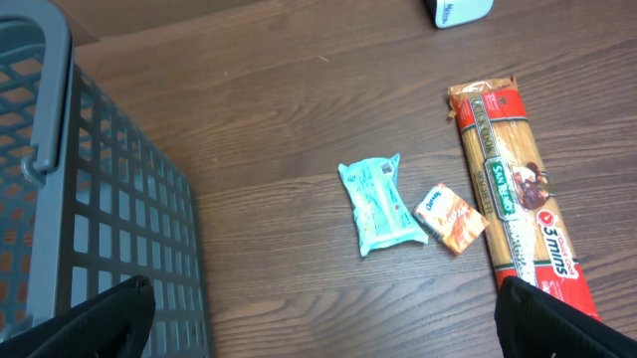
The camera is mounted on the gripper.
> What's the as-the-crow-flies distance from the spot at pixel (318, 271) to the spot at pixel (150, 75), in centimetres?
47.0 cm
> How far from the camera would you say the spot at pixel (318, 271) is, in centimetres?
41.3 cm
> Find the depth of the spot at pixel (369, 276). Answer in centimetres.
40.1 cm
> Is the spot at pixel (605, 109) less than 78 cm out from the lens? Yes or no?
Yes
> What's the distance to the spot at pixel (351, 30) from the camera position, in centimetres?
55.0 cm
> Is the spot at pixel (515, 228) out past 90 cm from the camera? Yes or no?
No
